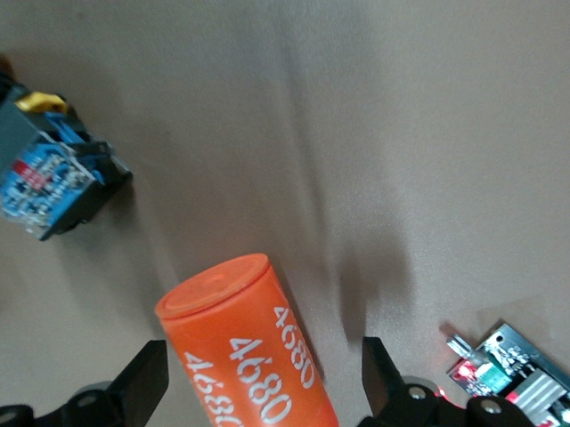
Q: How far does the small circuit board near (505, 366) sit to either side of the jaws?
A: Right 0.106 metres.
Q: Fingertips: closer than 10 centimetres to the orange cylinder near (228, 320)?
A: Yes.
